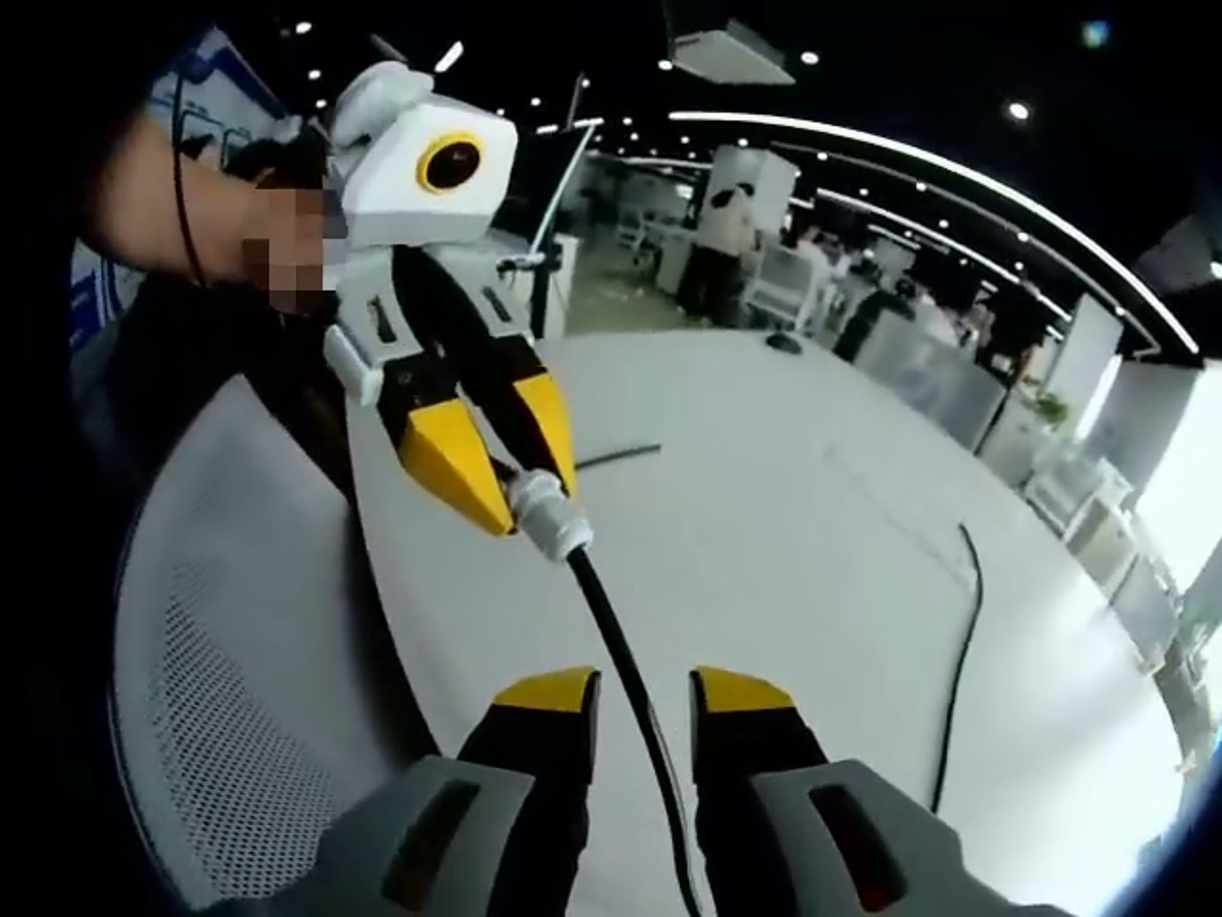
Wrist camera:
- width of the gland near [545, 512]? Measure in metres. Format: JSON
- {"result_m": 0.018}
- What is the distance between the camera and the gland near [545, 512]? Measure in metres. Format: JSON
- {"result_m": 0.125}
